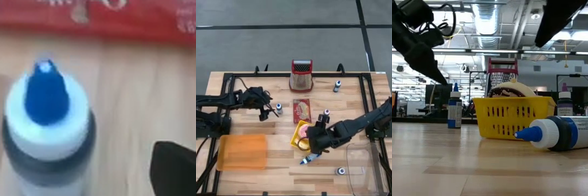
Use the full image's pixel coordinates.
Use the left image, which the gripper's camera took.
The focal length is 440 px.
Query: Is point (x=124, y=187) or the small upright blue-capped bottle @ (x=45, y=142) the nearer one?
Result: the small upright blue-capped bottle @ (x=45, y=142)
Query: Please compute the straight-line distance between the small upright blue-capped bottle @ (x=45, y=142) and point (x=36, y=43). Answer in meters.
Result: 0.136 m
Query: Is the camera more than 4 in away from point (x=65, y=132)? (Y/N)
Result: Y
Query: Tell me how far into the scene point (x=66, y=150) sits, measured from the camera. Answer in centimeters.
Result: 14.7 cm
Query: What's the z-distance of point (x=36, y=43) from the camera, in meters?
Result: 0.264 m
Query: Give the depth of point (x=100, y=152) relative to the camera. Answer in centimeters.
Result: 23.7 cm
